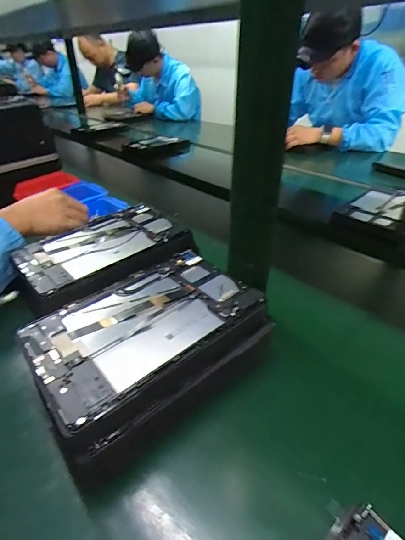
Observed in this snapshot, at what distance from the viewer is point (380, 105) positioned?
1.19 meters

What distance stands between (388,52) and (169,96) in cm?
117.2

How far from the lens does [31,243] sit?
1.680ft

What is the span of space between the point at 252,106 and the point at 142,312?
24.5cm

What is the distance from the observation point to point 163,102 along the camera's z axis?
6.327ft

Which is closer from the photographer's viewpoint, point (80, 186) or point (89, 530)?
point (89, 530)

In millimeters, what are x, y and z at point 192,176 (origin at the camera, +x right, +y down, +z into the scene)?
(-60, -566, 1935)

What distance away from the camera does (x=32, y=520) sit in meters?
0.28

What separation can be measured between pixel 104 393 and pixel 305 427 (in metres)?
0.43

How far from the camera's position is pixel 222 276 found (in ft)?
1.36

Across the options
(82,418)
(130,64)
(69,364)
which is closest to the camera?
(82,418)

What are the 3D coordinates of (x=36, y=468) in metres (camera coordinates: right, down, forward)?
(-0.161, 0.192, 0.309)

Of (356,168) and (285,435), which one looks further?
(356,168)

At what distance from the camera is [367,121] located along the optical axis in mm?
1228

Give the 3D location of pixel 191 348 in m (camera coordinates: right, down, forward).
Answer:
(-0.011, 0.078, 0.318)

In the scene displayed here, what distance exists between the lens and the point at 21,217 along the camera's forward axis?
52.3 cm

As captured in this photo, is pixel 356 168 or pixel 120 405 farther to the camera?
pixel 356 168

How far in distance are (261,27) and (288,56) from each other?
0.111 ft

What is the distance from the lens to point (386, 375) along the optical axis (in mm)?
560

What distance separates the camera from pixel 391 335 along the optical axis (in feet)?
1.85

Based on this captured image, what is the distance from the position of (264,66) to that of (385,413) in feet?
1.85

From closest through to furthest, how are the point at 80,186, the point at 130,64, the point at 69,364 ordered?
the point at 69,364 < the point at 80,186 < the point at 130,64

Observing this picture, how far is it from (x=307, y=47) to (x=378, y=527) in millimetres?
1334
